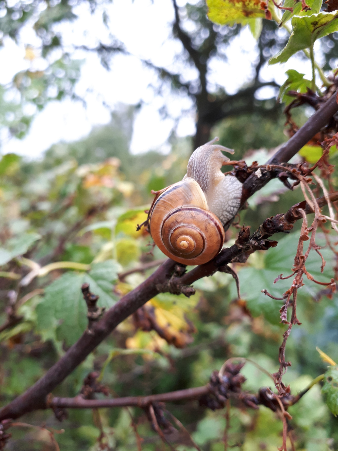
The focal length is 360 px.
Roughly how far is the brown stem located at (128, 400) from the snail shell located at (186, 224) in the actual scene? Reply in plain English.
roughly 66 mm
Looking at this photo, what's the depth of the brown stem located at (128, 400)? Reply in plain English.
Approximately 117 mm.
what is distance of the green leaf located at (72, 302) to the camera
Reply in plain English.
It's 134 mm away.
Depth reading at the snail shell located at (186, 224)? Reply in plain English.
88 mm, roughly.
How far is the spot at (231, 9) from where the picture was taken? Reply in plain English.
Estimated at 100 mm.
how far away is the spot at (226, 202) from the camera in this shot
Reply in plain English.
Roughly 94 mm.
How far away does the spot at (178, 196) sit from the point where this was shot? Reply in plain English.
The depth is 89 mm.
